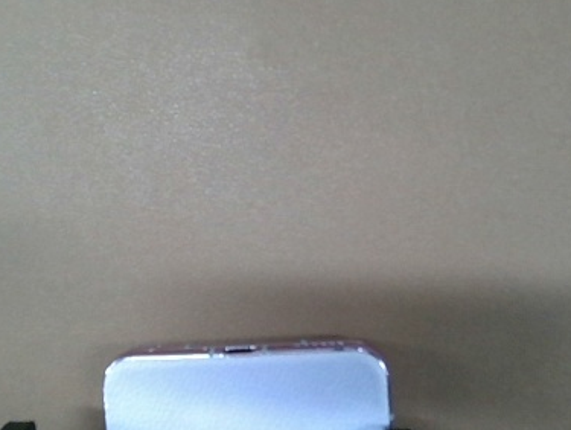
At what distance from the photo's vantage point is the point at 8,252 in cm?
17.1

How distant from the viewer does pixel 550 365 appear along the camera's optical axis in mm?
157

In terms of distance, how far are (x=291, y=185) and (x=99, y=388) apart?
0.081 m

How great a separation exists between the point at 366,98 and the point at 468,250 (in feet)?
0.161

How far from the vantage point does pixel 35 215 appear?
0.557 ft

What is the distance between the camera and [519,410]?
0.158 meters

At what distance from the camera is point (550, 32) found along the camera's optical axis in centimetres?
15.7

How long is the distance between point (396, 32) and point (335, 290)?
0.071 meters

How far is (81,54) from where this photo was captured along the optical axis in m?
0.169

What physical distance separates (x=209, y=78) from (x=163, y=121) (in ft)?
0.058

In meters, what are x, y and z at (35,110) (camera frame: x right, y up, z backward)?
(-0.074, 0.031, -0.170)

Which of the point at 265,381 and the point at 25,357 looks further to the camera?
the point at 25,357

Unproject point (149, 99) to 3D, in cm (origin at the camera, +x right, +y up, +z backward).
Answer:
(-3.9, 3.3, -16.7)

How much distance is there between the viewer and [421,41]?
0.525ft

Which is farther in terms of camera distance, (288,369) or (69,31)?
(69,31)

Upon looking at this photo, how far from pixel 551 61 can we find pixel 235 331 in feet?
0.364

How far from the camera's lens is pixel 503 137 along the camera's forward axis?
0.158 metres

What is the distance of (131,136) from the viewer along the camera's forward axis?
16.7 cm

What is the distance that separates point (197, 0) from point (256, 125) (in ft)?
0.129

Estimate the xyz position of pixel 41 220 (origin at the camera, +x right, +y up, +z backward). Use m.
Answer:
(-0.072, -0.002, -0.170)
